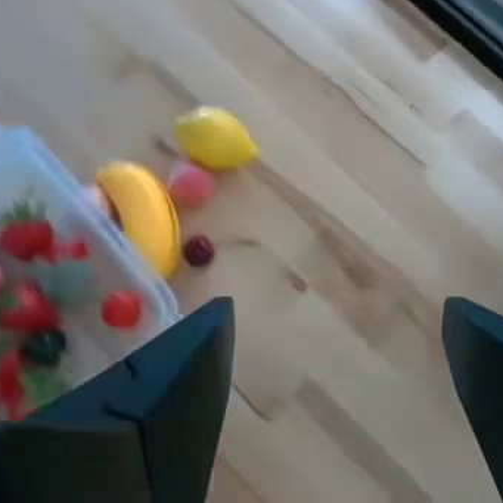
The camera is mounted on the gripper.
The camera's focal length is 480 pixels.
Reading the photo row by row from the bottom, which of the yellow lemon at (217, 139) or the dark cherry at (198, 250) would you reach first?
the dark cherry
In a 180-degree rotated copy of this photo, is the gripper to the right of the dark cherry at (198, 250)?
no
